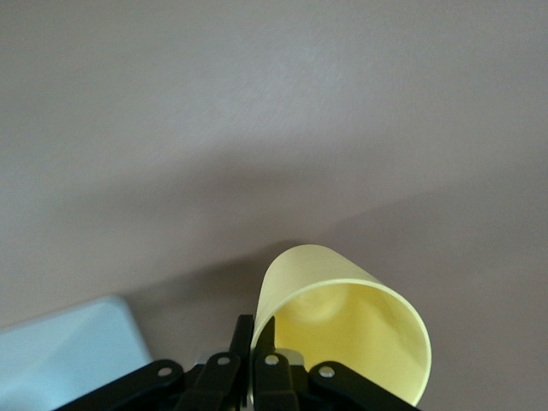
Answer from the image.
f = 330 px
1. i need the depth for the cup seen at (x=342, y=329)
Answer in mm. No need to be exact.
Approx. 205 mm
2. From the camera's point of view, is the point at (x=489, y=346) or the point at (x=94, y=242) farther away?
The point at (x=489, y=346)
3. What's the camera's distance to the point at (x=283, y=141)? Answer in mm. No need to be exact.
Approx. 223 mm
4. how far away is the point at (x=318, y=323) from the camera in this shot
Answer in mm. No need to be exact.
Approx. 218 mm
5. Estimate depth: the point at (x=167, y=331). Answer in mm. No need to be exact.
Approx. 247 mm
